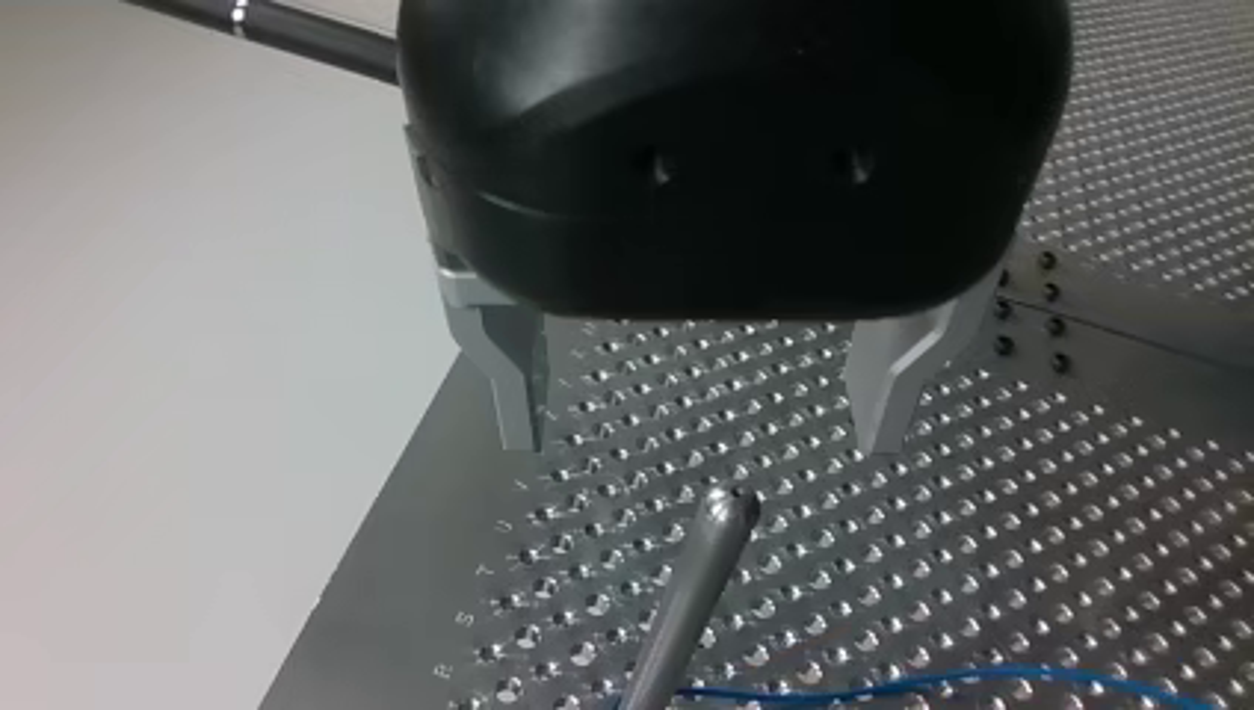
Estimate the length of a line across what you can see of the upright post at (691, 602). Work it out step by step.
Real span ≈ 1.1 cm
Edge pixels: (666, 591), (712, 612)
Span in the image = √((712 − 666)² + (612 − 591)²) = 51 px
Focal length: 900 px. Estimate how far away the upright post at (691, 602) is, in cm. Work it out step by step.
Depth = focal length × real span ÷ span in the image = 900 × 1.1 ÷ 51 = 19.4 cm
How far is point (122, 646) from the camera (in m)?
0.303
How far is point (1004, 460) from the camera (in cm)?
42.2
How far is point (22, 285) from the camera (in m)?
0.408
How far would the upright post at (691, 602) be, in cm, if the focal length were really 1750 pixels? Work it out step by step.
Depth = focal length × real span ÷ span in the image = 1750 × 1.1 ÷ 51 = 37.7 cm
